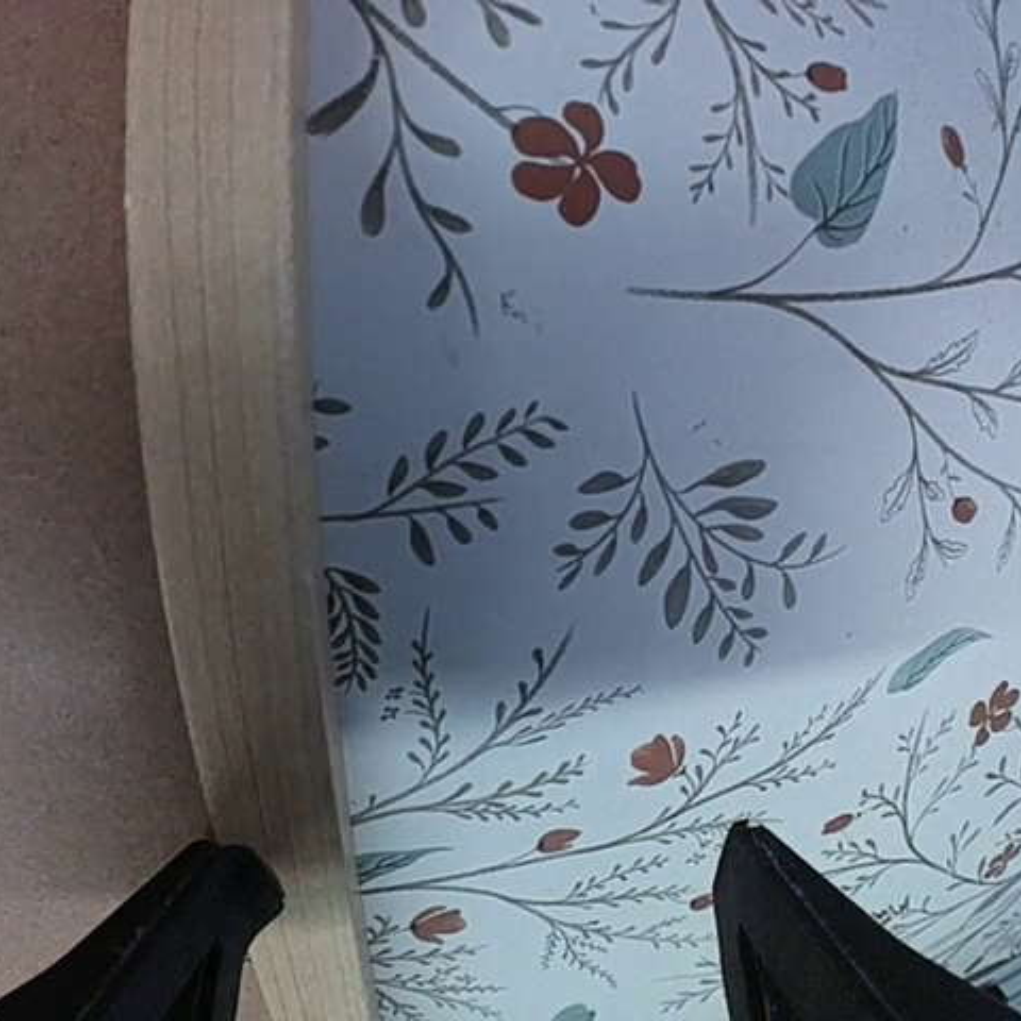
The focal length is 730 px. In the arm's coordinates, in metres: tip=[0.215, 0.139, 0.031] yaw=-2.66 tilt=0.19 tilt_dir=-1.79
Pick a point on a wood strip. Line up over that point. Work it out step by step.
Wood strip: at (215, 64)
Where the gripper would land: (455, 762)
Gap right in the picture ~ -0.025 m
Gap up in the picture ~ 0.104 m
Picture right, in the arm's axes = (cos(yaw), sin(yaw)) = (cos(-2.66), sin(-2.66)) = (-0.886, -0.463)
Picture up, in the arm's axes = (-sin(yaw), cos(yaw)) = (0.463, -0.886)
Move = gap right * picture right + gap up * picture up = -0.025 * (-0.886, -0.463) + 0.104 * (0.463, -0.886) = (0.070, -0.081) m
New position = tip + move = (0.215, 0.139) + (0.070, -0.081) = (0.285, 0.058) m
Length of the move = sqrt(0.070**2 + (-0.081)**2) = 0.107 m
Lined up before moving (within 0.02 m)? 0.107 >= 0.02, so no
